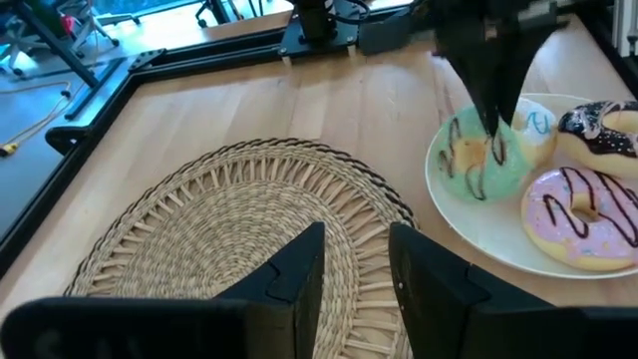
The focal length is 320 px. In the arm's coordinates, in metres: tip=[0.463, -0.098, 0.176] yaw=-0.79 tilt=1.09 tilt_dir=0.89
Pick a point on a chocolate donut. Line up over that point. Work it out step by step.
Chocolate donut: at (598, 130)
Going straight down, the gripper lands: below the picture
Offset right in the picture ~ 0.198 m
Offset up in the picture ~ 0.149 m
Picture right, in the arm's axes = (cos(yaw), sin(yaw)) = (cos(-0.79), sin(-0.79)) = (0.704, -0.710)
Picture up, in the arm's axes = (-sin(yaw), cos(yaw)) = (0.710, 0.704)
Move = offset right * picture right + offset up * picture up = 0.198 * (0.704, -0.710) + 0.149 * (0.710, 0.704) = (0.245, -0.036) m
Goal = tip + move = (0.463, -0.098) + (0.245, -0.036) = (0.708, -0.134) m
Length of the move = sqrt(0.245**2 + (-0.036)**2) = 0.248 m
Lined up already (within 0.02 m)? 0.248 >= 0.02, so no
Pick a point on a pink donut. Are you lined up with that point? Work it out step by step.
Pink donut: at (584, 215)
Going straight down, the gripper lands: below the picture
Offset right in the picture ~ 0.174 m
Offset up in the picture ~ 0.093 m
Picture right, in the arm's axes = (cos(yaw), sin(yaw)) = (cos(-0.79), sin(-0.79)) = (0.704, -0.710)
Picture up, in the arm's axes = (-sin(yaw), cos(yaw)) = (0.710, 0.704)
Move = offset right * picture right + offset up * picture up = 0.174 * (0.704, -0.710) + 0.093 * (0.710, 0.704) = (0.189, -0.058) m
Goal = tip + move = (0.463, -0.098) + (0.189, -0.058) = (0.652, -0.156) m
Length of the move = sqrt(0.189**2 + (-0.058)**2) = 0.198 m
Lined up (within 0.02 m)? 0.198 >= 0.02, so no
